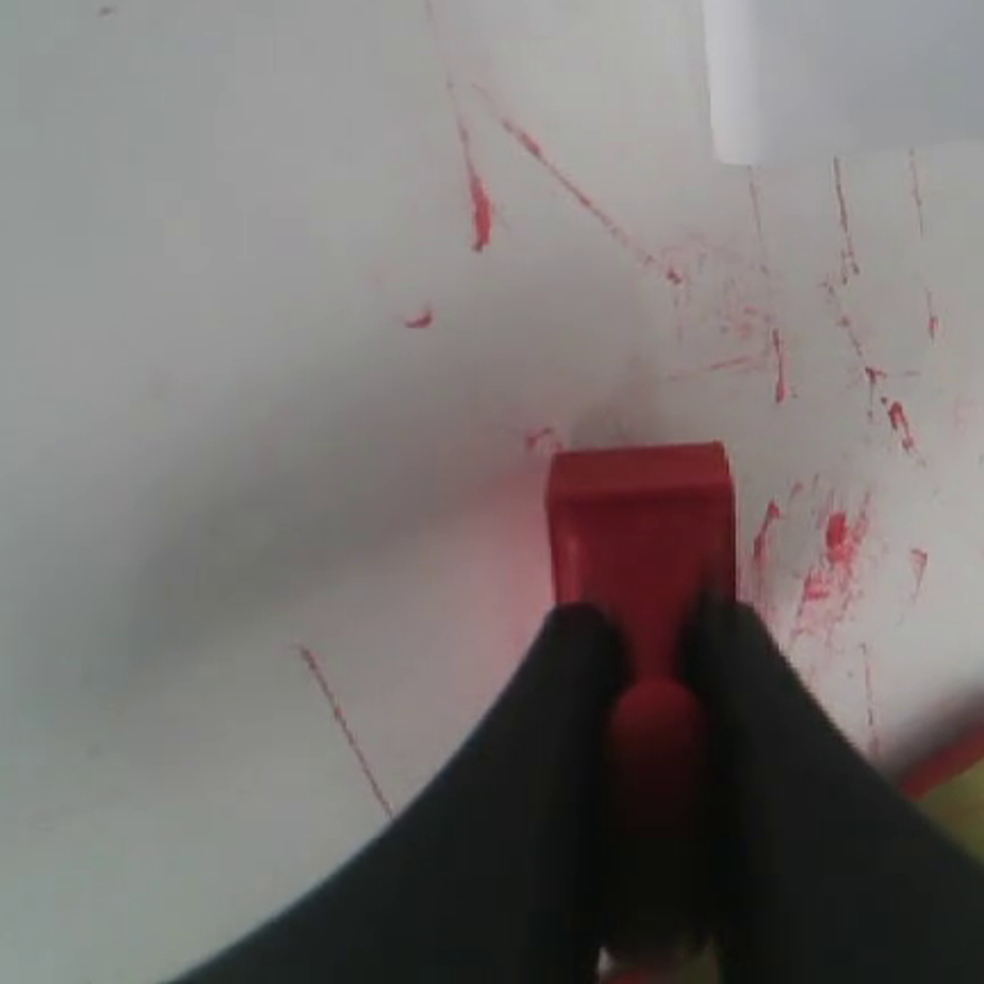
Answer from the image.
Before approaching the white paper at (x=873, y=17), the arm must first move 3.3 cm to the right and 6.5 cm up.
Only counting the approach direction, the white paper at (x=873, y=17) is forward of the fingertip plane by 7.3 cm.
